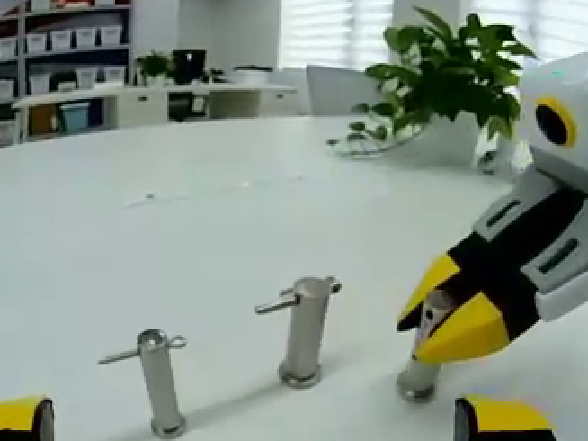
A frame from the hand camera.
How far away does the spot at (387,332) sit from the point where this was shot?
~10.3 inches
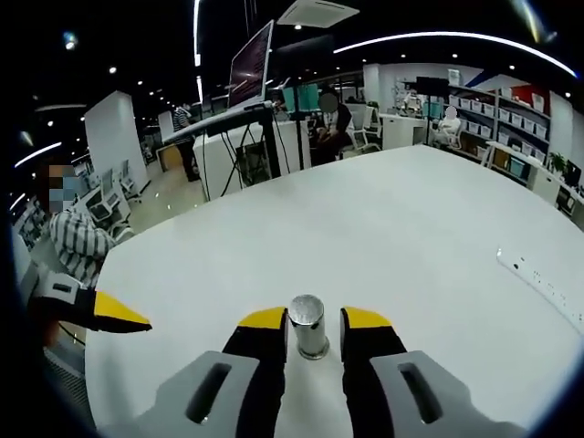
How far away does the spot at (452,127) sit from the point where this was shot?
~98.3 inches
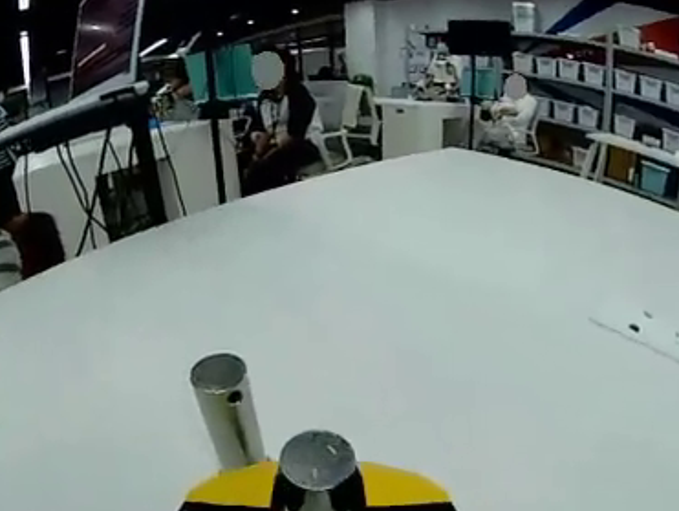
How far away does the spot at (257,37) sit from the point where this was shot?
~198.1 inches
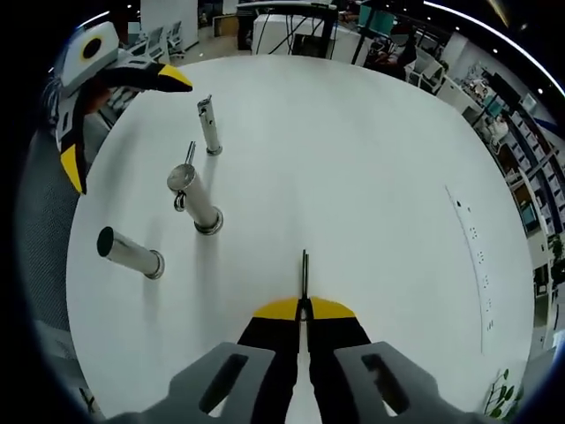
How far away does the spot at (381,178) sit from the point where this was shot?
~7.9 inches
